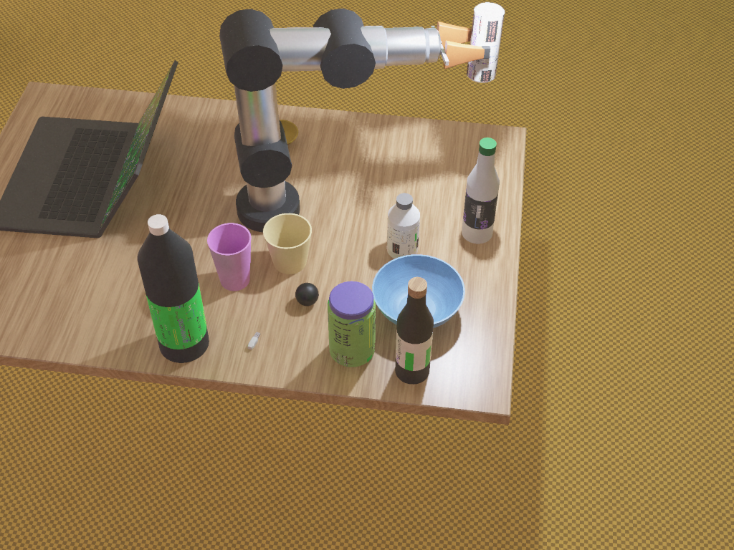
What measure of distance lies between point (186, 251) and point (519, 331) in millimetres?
1332

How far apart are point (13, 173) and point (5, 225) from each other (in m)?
0.146

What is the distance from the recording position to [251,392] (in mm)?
1777

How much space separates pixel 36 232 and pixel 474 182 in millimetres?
845

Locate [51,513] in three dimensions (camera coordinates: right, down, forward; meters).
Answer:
(-0.736, 0.557, 2.400)

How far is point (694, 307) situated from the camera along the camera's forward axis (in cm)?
280.7

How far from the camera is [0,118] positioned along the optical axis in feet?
10.853

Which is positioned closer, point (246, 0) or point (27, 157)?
point (27, 157)

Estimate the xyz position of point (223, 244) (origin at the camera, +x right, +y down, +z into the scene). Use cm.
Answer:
(-26.1, -5.6, 188.2)

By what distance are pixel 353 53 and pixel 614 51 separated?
2.043m

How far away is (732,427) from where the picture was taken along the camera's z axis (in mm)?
2559

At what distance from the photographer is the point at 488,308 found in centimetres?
187.4

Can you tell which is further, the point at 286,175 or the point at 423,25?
the point at 423,25

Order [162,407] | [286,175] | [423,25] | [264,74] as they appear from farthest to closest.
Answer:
[423,25], [162,407], [286,175], [264,74]

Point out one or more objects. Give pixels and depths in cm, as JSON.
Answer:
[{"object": "can", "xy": [486, 36], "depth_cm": 178.9}]

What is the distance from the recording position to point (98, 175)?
2078 millimetres

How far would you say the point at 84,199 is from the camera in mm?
2034

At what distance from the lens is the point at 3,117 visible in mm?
3310
